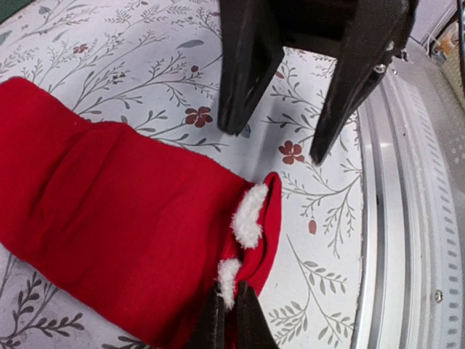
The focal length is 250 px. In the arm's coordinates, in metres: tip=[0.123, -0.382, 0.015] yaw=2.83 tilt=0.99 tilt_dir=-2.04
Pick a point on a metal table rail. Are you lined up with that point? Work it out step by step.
Metal table rail: pixel (410, 218)
Going straight down, the gripper lands at: (231, 296)
Offset right in the picture ≈ 0.143 m
Offset up in the picture ≈ 0.044 m
Picture right, in the arm's axes = (cos(yaw), sin(yaw)) = (cos(2.83), sin(2.83)) = (-0.952, 0.307)
Picture up, in the arm's axes = (-sin(yaw), cos(yaw)) = (-0.307, -0.952)
Move = offset right × picture right + offset up × picture up = 0.143 × (-0.952, 0.307) + 0.044 × (-0.307, -0.952) = (-0.150, 0.002) m
Target = tip + move = (0.123, -0.382) + (-0.150, 0.002) = (-0.027, -0.380) m
Distance to move = √((-0.150)² + 0.002²) = 0.150 m
Lined up (within 0.02 m)? 0.150 ≥ 0.02, so no
